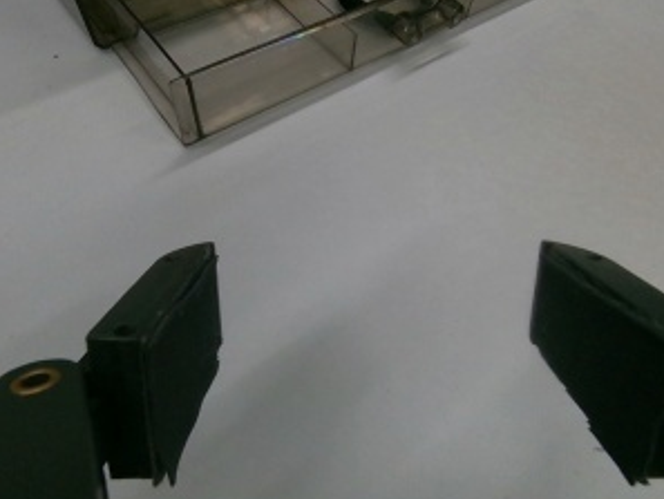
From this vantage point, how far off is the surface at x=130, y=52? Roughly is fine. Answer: around 20cm
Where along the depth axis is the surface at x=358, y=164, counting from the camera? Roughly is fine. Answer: around 18cm
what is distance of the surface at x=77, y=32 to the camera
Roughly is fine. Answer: around 21cm
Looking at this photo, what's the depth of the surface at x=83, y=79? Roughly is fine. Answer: around 20cm
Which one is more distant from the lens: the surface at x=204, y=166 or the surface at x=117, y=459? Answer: the surface at x=204, y=166
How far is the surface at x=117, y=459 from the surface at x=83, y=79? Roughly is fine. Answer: around 18cm
